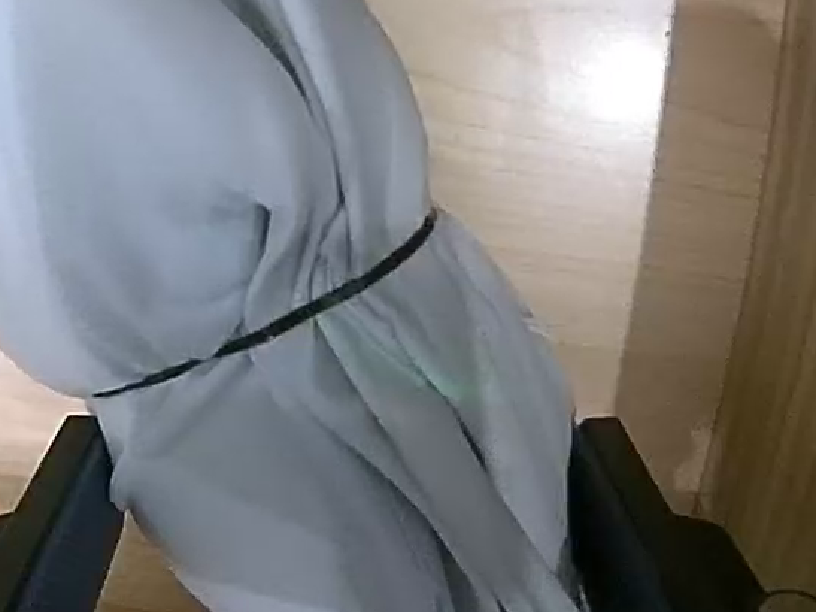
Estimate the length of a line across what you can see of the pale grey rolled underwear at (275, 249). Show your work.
Physical size ≈ 5.0 cm
Edges: (58, 389), (425, 154)
Size in pixels = √((425 - 58)² + (389 - 154)²) = 436 px
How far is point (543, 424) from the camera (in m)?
0.102
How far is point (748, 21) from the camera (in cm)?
13.7
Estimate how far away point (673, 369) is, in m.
0.145
